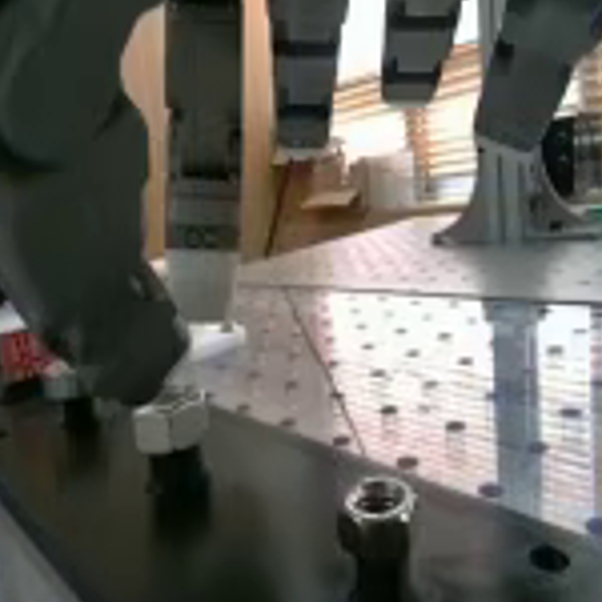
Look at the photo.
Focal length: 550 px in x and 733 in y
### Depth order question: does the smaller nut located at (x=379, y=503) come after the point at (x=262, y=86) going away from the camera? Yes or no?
No.

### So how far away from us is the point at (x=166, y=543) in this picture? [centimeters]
12.0cm.

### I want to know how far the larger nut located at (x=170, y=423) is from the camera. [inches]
5.3in.

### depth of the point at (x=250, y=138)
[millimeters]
3517mm.

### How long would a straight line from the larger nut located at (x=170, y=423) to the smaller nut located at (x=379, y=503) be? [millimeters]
60mm.

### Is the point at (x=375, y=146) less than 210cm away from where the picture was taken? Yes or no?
No.

